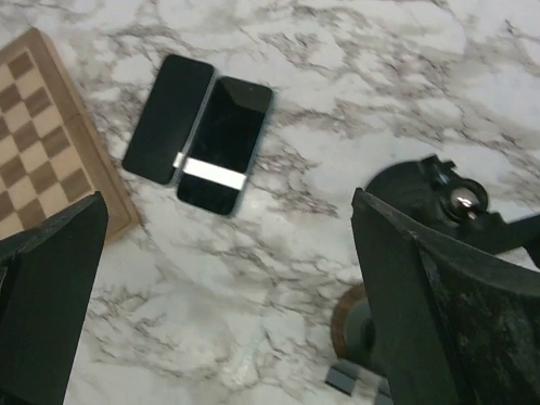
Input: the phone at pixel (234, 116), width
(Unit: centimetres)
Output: Approximately 6.7 cm.
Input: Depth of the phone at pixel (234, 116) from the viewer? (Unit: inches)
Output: Approximately 18.2 in.
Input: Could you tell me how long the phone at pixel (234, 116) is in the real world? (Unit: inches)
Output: Approximately 5.6 in.
